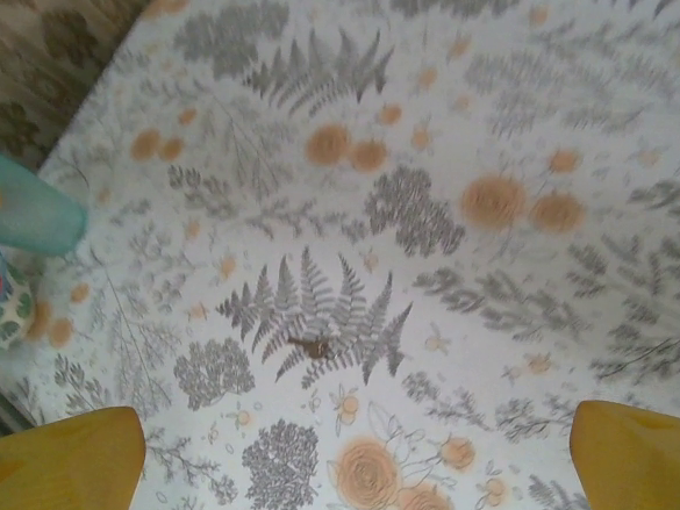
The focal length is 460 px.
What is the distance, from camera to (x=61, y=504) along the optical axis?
0.232 feet

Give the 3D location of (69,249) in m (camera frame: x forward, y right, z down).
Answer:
(0.461, -0.273, -0.006)

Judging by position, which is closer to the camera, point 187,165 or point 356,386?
point 356,386

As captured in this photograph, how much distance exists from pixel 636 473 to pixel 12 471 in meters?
0.100

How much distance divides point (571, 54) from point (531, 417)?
0.256 m

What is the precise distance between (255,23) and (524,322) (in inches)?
16.00

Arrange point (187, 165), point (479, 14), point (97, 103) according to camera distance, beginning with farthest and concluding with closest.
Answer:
point (97, 103) → point (187, 165) → point (479, 14)

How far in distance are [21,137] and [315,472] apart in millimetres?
567

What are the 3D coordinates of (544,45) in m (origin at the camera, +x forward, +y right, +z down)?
(0.335, 0.154, -0.158)

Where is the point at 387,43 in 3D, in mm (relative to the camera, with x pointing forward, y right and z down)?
(396, 42, -186)

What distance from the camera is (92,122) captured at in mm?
530

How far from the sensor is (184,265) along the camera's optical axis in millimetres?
396

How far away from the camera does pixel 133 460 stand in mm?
92

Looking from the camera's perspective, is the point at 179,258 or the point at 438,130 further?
the point at 179,258

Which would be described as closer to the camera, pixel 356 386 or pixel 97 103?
pixel 356 386

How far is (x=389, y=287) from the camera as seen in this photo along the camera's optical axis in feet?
1.033

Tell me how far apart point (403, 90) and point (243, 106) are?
161 millimetres

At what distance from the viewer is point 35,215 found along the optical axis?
415 mm

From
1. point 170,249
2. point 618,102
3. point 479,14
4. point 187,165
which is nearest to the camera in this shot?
point 618,102

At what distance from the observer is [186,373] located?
355mm

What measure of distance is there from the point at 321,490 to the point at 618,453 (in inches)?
9.57

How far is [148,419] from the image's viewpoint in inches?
13.91

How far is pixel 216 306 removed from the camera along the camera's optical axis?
36.6 centimetres
